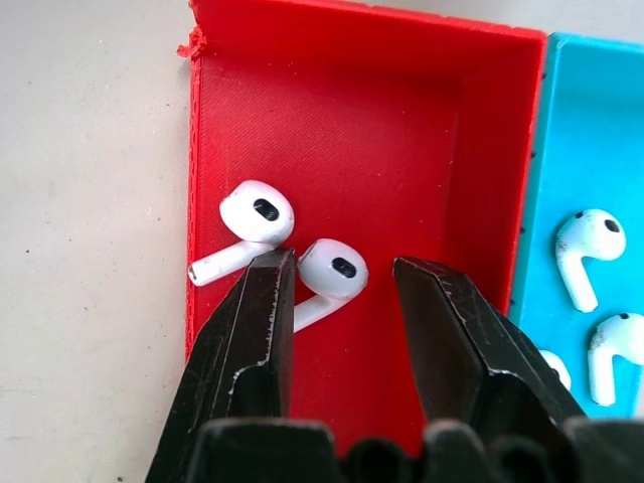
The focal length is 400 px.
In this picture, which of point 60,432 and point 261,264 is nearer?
point 261,264

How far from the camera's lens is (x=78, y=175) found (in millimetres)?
103

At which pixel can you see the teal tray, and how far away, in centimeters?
(593, 121), 11.6 centimeters

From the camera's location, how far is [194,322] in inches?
4.34

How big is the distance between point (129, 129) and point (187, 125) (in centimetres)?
1.5

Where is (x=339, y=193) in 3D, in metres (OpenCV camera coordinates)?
(0.006, -0.013, 0.109)

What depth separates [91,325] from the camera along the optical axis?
10.8 cm

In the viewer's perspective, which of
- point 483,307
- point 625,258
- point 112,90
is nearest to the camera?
point 483,307

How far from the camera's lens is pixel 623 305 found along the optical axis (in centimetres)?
12.6

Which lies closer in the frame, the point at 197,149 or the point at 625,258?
the point at 197,149

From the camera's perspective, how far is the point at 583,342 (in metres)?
0.126

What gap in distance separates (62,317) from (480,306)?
0.105 metres

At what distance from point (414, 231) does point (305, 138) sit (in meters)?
0.040

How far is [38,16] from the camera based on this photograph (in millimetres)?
97

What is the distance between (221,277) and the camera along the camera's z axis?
10.8cm

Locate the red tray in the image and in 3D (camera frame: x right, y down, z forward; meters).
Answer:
[403, 131], at (0.023, -0.030, 0.109)

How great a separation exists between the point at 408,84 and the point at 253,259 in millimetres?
62

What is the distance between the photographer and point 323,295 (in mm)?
103

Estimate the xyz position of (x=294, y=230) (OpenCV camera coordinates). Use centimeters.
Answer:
(-0.7, -0.2, 10.8)
